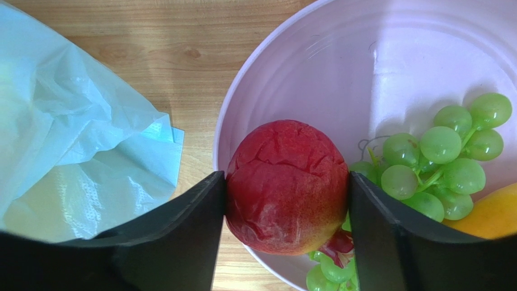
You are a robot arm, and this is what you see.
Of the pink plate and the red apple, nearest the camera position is the red apple.
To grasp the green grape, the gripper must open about 1.9 centimeters.
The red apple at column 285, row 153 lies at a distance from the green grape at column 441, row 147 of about 7.8 centimeters.
